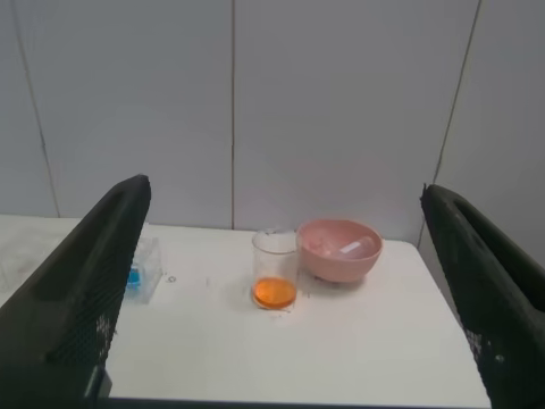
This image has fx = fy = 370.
Relative to the bench at (x=350, y=340), how far back does point (x=483, y=38) sit? Roughly is fine. Say it as you would aloud.
=> Ninety-four millimetres.
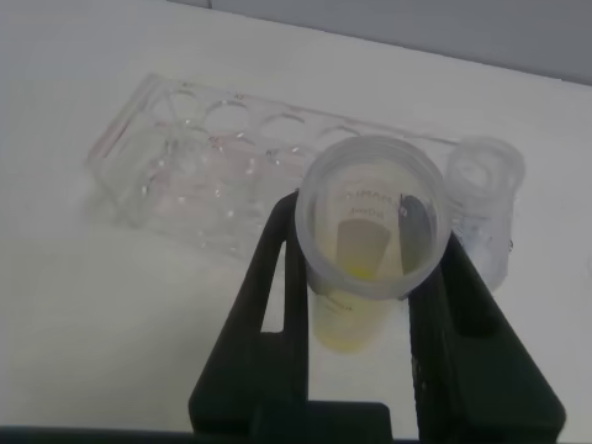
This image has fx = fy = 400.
Relative to point (x=368, y=395), how far back does point (x=257, y=80) sit? Roughly is fine. Say it as you would aloud.
=> One hundred fifty-one millimetres.
